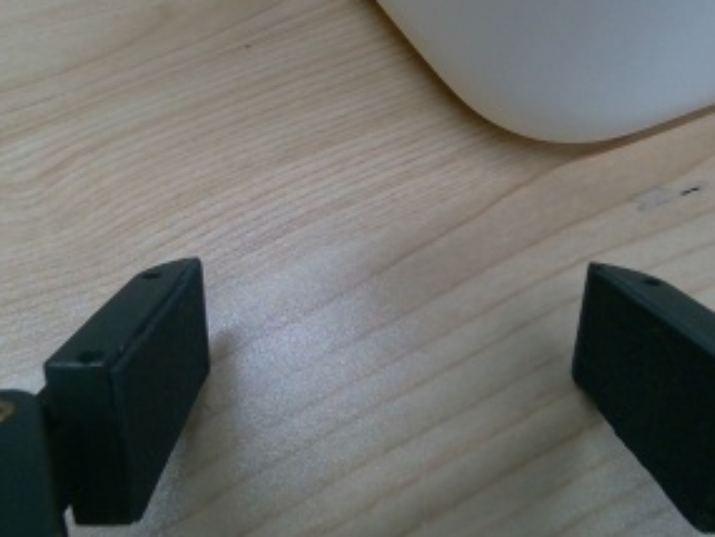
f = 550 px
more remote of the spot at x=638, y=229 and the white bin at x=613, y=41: the spot at x=638, y=229
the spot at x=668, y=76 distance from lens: 11.2 cm
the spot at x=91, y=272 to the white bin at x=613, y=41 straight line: 11.2 cm
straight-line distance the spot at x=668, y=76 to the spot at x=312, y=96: 8.0 cm
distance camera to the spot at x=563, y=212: 12.5 cm
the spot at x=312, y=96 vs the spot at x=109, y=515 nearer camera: the spot at x=109, y=515
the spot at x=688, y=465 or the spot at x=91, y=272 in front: the spot at x=688, y=465
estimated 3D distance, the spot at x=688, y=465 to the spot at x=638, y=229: 6.9 cm
